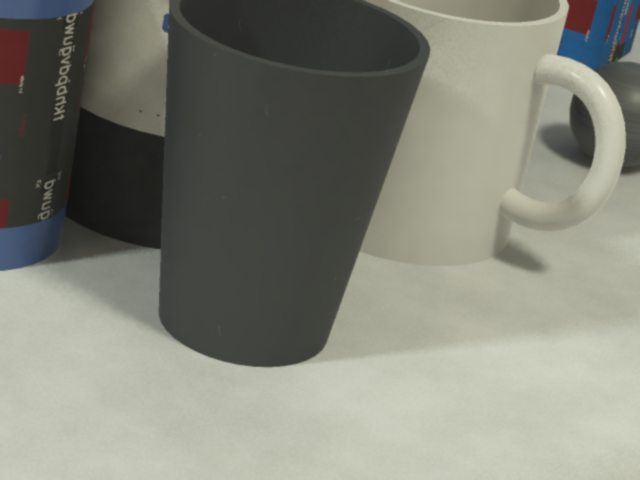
What's the depth to the surface at (98, 177), in m?
0.574
Which has more distance from the camera: the cup seen at (275, 166) or the mug seen at (485, 133)?
mug
What's the range from the camera to the surface at (45, 428), in m?
0.472
Is the surface at (582, 383) out past 0.4 meters from the camera? Answer yes or no.
yes
What is the distance between the camera and the surface at (6, 187), in m?
0.532
